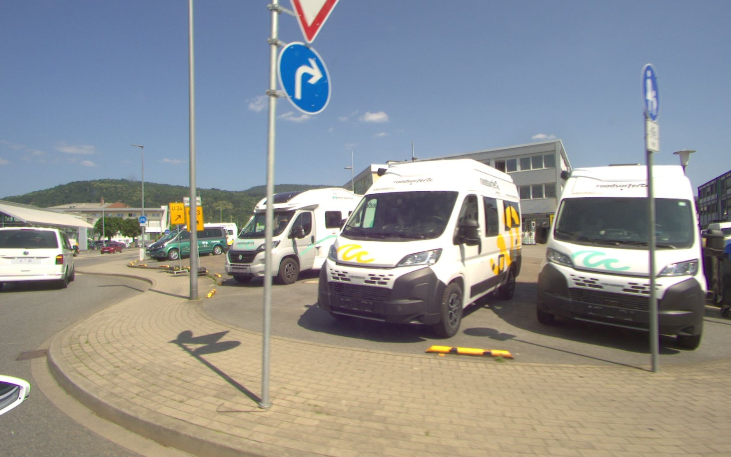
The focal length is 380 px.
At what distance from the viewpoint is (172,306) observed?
307 inches

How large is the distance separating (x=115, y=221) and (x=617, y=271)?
86.2 metres

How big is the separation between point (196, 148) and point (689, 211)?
9548mm

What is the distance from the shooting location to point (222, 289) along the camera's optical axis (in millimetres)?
10052

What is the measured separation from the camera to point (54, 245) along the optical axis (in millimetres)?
12262

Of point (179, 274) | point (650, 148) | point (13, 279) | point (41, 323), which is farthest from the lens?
point (179, 274)

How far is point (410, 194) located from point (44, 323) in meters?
7.10

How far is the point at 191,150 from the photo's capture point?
28.5ft

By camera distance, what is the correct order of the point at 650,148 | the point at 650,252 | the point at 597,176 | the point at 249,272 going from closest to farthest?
1. the point at 650,148
2. the point at 650,252
3. the point at 597,176
4. the point at 249,272

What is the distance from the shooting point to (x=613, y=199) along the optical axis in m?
6.10

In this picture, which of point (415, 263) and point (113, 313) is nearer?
point (415, 263)

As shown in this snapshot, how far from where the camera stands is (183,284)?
1209cm

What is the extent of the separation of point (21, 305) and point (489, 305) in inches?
423

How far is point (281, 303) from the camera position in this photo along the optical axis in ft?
25.4

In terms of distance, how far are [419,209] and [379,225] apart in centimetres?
171

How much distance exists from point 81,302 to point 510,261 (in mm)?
10092

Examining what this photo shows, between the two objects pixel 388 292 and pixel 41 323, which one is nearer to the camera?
pixel 388 292

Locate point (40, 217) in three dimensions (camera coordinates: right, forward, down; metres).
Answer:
(-56.29, 66.60, -1.82)

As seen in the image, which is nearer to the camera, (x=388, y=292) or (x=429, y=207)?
(x=388, y=292)

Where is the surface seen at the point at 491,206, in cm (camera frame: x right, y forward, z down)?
(236, 718, -39)

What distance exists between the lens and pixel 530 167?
44749mm

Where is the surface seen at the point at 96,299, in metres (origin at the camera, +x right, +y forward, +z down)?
(-7.00, 9.96, 1.76)

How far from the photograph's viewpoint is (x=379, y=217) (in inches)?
279
